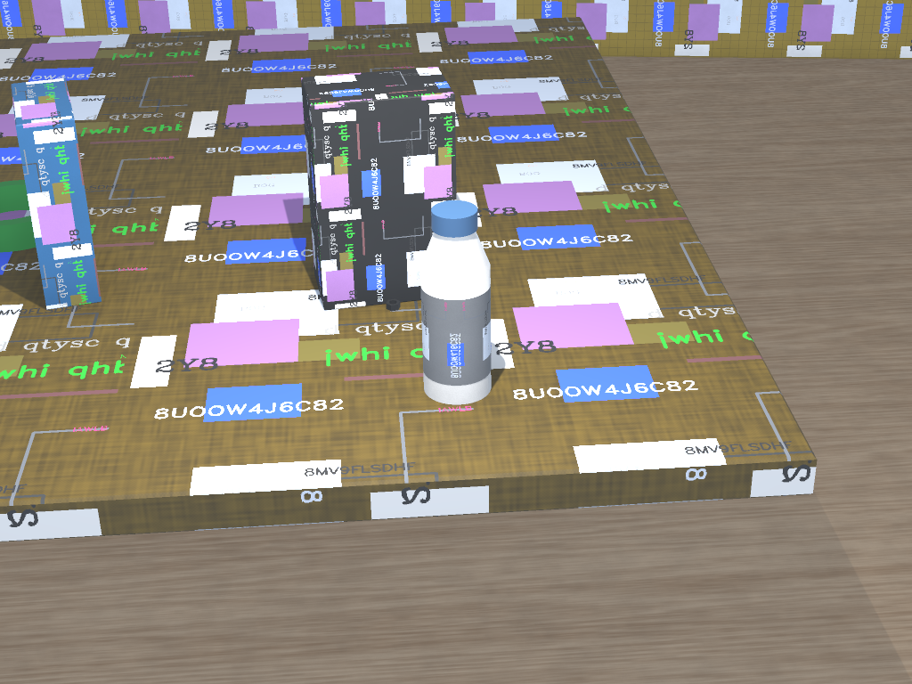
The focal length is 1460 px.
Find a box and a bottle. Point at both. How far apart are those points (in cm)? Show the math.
Box: pixel (376, 179), depth ≈ 106.6 cm
Bottle: pixel (456, 307), depth ≈ 95.0 cm
Offset across the image ≈ 11.3 cm
Depth offset = 106.6 − 95.0 = 11.6 cm
Distance = √(offset across the image² + depth offset²) = √(11.3² + 11.6²) = 16.2 cm
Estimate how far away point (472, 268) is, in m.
0.94
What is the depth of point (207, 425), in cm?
96.8
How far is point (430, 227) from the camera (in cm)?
109.3
